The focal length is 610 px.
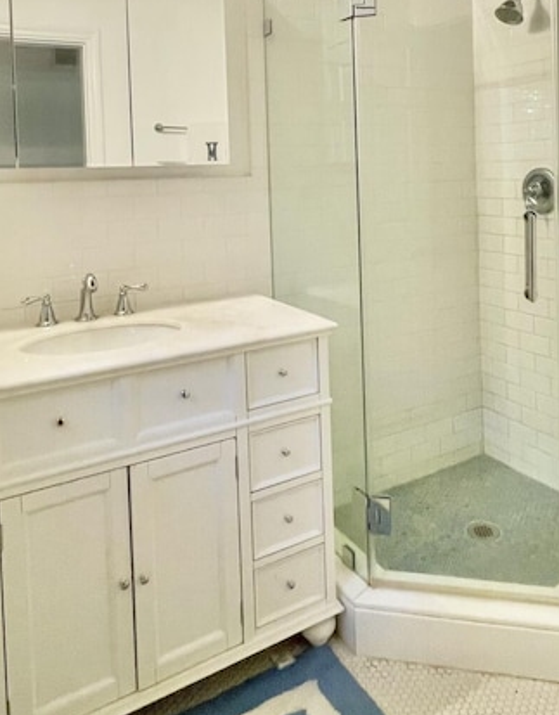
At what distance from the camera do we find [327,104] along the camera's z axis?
1.92 m

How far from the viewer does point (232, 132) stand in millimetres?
1990

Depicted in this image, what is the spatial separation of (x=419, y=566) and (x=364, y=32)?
1.69 m

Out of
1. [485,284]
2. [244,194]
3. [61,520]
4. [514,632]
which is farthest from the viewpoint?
[485,284]

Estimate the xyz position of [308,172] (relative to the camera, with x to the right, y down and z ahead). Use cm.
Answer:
(10, -64, 201)

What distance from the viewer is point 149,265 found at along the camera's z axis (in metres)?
1.94

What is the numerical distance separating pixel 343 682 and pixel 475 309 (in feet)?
4.57

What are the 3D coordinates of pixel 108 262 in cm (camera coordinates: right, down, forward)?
(-52, -30, 188)

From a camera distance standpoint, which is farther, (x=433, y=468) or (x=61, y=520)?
(x=433, y=468)

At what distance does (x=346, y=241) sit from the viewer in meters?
1.99

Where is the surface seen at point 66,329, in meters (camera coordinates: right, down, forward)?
(-0.58, -0.09, 1.74)

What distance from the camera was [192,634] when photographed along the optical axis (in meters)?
1.68

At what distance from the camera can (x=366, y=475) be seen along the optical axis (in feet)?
6.77

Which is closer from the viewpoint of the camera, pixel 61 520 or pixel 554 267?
pixel 61 520

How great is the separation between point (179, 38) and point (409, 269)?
1146 mm

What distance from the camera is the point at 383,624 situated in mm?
1841

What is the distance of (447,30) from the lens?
2138 mm

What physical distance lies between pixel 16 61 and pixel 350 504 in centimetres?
165

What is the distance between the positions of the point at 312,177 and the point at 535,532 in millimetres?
1373

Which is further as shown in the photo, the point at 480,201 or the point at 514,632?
the point at 480,201

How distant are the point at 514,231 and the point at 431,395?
72cm

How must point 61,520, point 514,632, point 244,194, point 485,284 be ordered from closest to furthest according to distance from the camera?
point 61,520 → point 514,632 → point 244,194 → point 485,284

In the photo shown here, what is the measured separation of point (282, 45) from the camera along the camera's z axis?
1.95 meters
